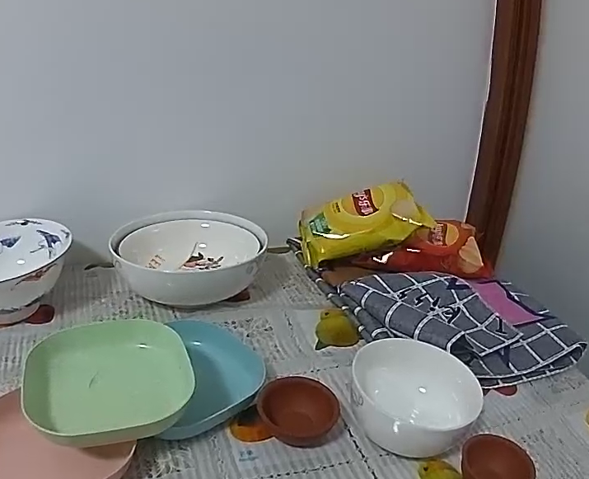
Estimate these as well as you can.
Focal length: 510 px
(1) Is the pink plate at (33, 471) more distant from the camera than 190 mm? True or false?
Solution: true
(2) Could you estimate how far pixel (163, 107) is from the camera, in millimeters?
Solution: 656 mm
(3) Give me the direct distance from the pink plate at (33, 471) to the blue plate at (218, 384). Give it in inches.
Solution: 7.6 in
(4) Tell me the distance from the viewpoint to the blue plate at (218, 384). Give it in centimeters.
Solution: 46.5 cm
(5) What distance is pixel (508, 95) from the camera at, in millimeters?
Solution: 799 mm
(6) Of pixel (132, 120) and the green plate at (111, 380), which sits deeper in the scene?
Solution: pixel (132, 120)
